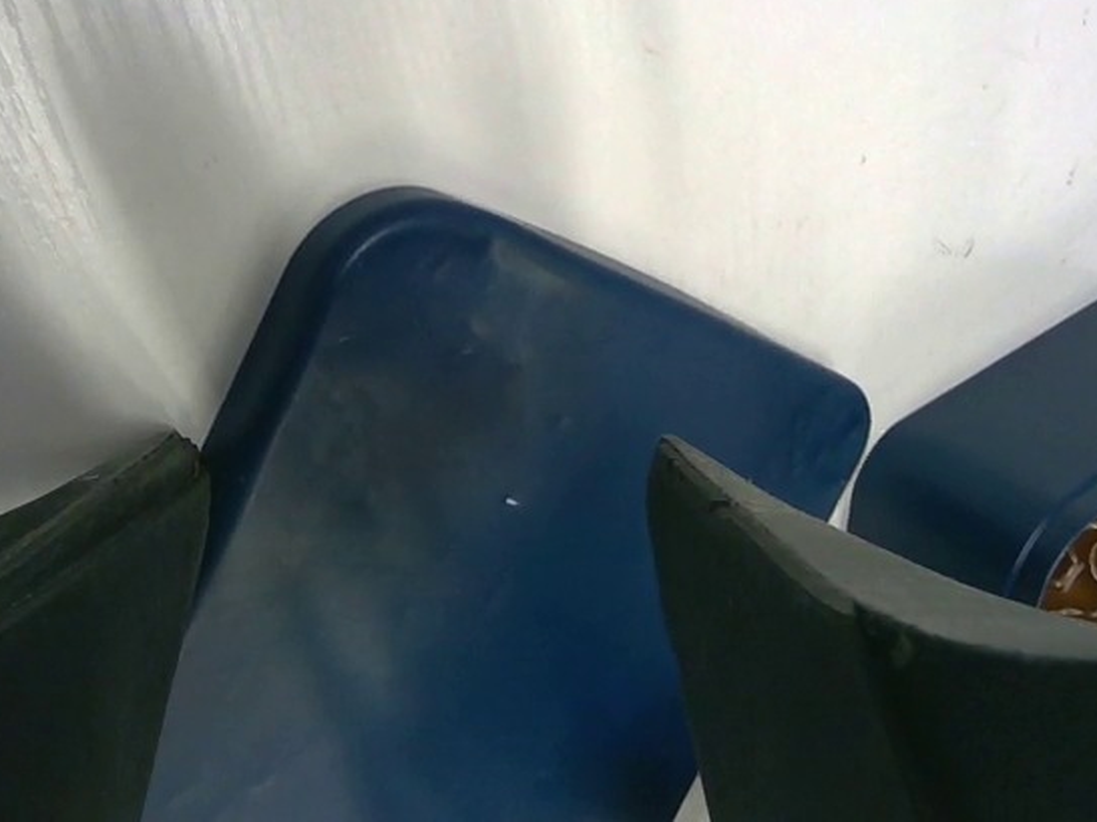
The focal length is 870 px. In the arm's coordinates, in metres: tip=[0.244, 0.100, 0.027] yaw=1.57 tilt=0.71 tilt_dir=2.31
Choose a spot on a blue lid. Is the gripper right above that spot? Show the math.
Blue lid: pixel (1029, 449)
Spot straight below the gripper: (379, 416)
Gap right in the image ≈ 0.207 m
Gap up in the image ≈ -0.059 m
Image right, in the arm's axes = (cos(yaw), sin(yaw)) = (cos(1.57), sin(1.57)) = (0.001, 1.000)
Image up, in the arm's axes = (-sin(yaw), cos(yaw)) = (-1.000, 0.001)
Move = gap right * image right + gap up * image up = 0.207 * (0.001, 1.000) + (-0.059) * (-1.000, 0.001) = (0.059, 0.207) m
New position = tip + move = (0.244, 0.100) + (0.059, 0.207) = (0.303, 0.307) m
Distance to move = sqrt(0.059^2 + 0.207^2) = 0.215 m
Lined up (within 0.02 m)? 0.215 >= 0.02, so no
